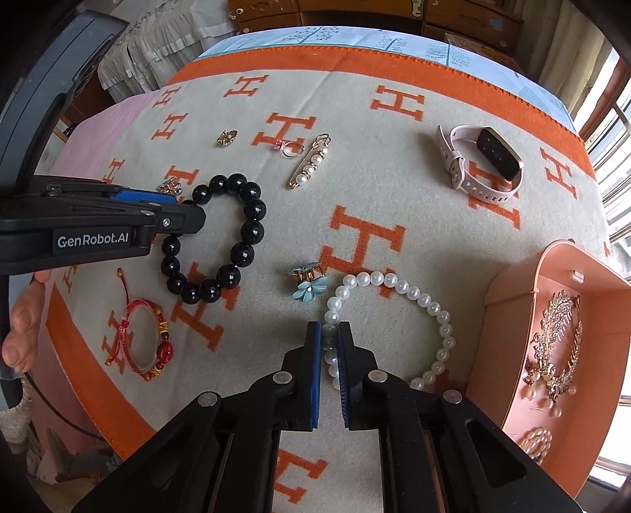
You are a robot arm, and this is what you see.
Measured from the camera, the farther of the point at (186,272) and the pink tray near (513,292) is the point at (186,272).
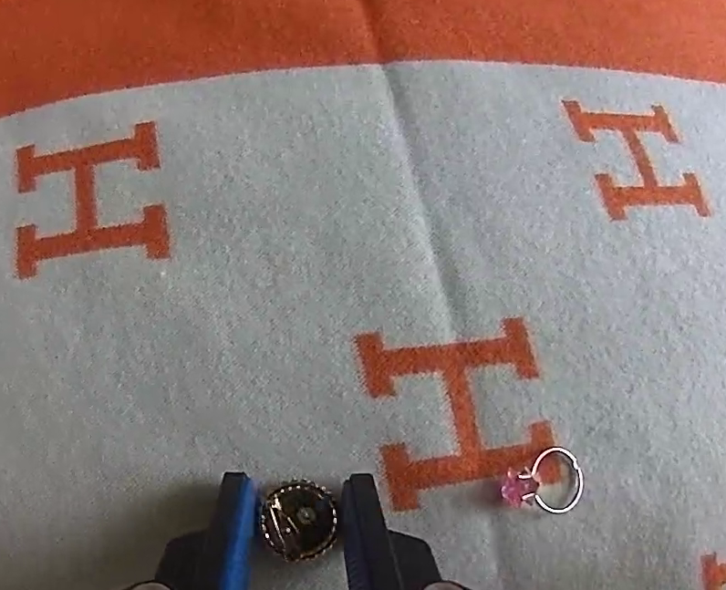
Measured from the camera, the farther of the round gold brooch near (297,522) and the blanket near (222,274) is the blanket.
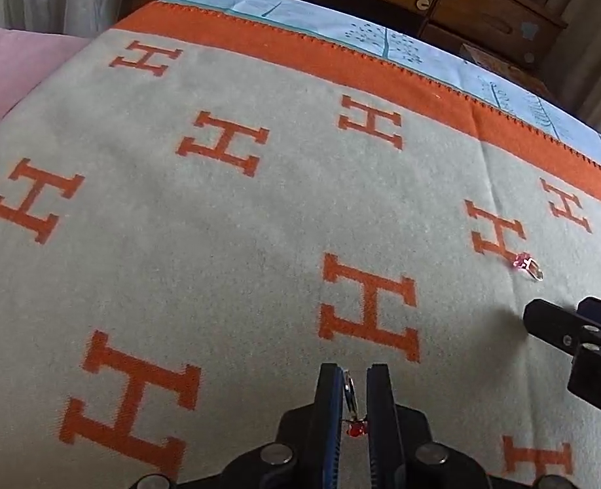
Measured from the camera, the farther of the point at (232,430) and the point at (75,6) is the point at (75,6).
